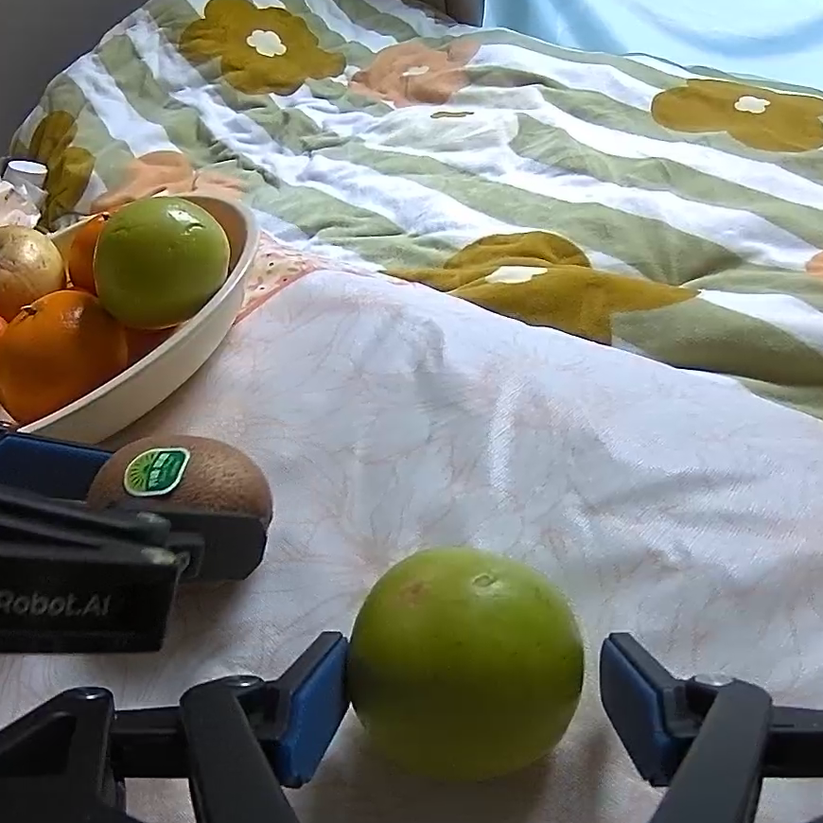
Question: Checking: how far is the green fruit near (464, 669) from the fruit-filled bowl near (132, 392)?
Answer: 0.181 m.

Question: Does the green fruit near (464, 669) fit in 0.062 m of space side to side? (yes/no)
Answer: Yes.

Question: Where along the depth axis is the green fruit near (464, 669), counting from the camera?
Answer: 0.119 m.

Question: Give me the range from the camera to the fruit-filled bowl near (132, 392).
Answer: 0.236 m.

